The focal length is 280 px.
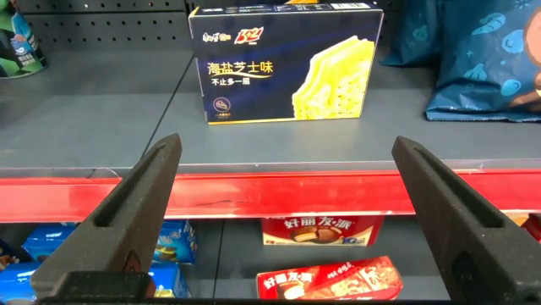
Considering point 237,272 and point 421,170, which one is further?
point 237,272

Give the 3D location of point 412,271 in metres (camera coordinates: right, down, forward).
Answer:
(0.309, 0.258, 0.606)

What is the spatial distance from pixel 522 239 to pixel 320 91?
234 millimetres

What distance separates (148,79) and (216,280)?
43.8 centimetres

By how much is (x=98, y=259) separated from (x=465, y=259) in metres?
0.096

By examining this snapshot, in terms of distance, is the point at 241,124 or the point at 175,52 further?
the point at 175,52

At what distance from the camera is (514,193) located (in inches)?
9.77

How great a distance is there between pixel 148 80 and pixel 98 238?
34.6 cm

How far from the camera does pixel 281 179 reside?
9.48 inches

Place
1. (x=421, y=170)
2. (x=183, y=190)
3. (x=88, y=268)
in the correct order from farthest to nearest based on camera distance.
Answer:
(x=183, y=190) > (x=421, y=170) > (x=88, y=268)

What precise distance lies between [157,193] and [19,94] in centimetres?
38.3

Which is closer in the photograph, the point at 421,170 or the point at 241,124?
the point at 421,170

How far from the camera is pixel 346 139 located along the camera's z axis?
27.3 cm

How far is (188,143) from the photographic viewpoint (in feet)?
0.877

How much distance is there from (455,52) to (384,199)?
184 millimetres

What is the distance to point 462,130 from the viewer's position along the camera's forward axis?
28.1 centimetres

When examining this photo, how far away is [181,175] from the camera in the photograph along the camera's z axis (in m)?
0.242

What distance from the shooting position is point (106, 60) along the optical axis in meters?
0.426

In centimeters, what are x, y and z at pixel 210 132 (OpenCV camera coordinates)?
(-5.9, -2.0, 28.1)

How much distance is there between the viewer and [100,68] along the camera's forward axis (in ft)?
1.333

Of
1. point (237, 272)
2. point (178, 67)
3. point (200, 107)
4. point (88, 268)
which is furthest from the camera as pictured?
point (237, 272)

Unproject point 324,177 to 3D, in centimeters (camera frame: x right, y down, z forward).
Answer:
(4.7, 2.1, 24.1)

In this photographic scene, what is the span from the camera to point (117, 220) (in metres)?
0.078
